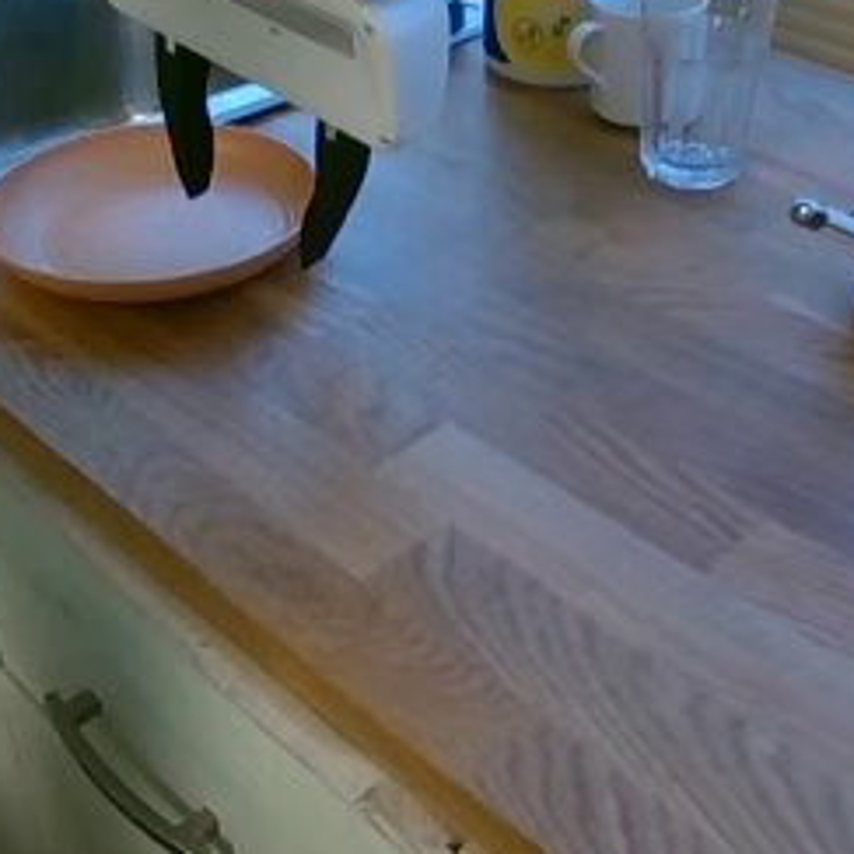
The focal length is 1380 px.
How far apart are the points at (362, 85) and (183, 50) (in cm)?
12.6
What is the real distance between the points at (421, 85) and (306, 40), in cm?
5.9
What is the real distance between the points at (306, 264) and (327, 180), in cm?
5.7
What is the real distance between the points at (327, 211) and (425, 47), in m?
0.115
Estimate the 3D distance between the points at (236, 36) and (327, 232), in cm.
10.9
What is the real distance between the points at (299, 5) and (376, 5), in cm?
5.4
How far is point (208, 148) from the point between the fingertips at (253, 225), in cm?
4.8
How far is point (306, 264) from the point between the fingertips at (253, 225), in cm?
4.8
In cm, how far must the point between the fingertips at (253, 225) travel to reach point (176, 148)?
5.7
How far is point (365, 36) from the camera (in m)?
0.600
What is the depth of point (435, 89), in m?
0.624
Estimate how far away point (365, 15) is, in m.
0.588
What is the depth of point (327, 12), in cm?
61.5
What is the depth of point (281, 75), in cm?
64.7
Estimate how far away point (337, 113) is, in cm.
63.4
